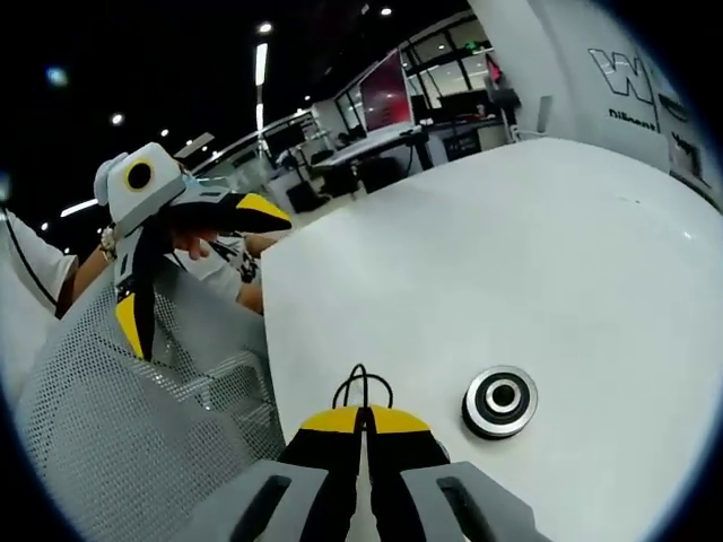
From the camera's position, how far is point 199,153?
3.248 m

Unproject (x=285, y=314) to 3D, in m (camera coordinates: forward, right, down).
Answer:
(0.261, -0.091, 0.031)

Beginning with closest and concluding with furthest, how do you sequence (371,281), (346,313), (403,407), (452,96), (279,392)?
(403,407) < (279,392) < (346,313) < (371,281) < (452,96)

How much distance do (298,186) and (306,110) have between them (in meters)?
2.204

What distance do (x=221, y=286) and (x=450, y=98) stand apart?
9.845 feet

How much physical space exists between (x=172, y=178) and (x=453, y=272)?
0.284 metres

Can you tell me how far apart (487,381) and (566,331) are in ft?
0.272

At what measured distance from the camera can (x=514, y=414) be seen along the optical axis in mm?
91

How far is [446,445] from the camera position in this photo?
4.28 inches

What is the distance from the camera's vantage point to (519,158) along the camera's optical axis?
462 mm

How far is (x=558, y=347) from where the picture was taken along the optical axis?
12.2cm

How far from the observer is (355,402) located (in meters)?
0.152

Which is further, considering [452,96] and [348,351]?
[452,96]

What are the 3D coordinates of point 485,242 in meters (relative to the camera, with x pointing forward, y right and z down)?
(0.241, 0.135, -0.050)

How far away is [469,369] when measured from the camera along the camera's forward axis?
14.1cm

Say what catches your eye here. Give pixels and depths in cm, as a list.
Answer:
- wheel (498, 401): 10.1 cm

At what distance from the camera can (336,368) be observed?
18.0cm

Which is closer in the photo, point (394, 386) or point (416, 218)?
point (394, 386)
